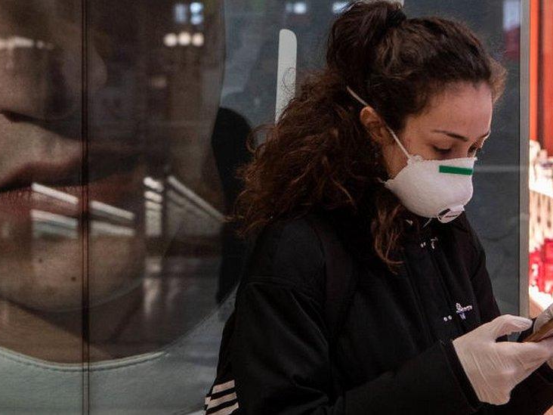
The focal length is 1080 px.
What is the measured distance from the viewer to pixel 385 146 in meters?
1.50

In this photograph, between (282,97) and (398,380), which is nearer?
(398,380)

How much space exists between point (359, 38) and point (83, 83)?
1693 millimetres

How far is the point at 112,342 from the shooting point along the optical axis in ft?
10.2

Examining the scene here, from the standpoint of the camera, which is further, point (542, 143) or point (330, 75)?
point (542, 143)

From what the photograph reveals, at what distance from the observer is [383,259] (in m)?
1.40

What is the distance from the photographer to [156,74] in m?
3.04

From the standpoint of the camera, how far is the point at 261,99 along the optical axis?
9.87 feet

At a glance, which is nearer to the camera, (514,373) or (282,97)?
(514,373)

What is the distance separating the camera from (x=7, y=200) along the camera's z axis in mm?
3083

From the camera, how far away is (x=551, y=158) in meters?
6.18

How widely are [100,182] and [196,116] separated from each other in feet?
1.08

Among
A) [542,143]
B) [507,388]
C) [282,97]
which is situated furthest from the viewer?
[542,143]

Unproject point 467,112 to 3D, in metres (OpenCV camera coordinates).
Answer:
(0.25, -0.12, 1.42)

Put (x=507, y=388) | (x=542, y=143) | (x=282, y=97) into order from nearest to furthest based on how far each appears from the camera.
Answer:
(x=507, y=388) < (x=282, y=97) < (x=542, y=143)

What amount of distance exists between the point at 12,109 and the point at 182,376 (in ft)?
2.93

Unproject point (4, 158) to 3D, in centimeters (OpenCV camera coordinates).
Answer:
(-76, -14, 305)

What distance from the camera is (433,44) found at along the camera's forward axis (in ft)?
4.66

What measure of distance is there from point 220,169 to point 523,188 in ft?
2.77

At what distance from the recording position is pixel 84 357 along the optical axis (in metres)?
3.10

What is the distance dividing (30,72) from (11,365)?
2.73ft

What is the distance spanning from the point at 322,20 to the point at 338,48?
1511 millimetres

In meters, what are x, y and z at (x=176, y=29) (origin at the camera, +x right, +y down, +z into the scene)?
(-0.28, -0.50, 3.03)
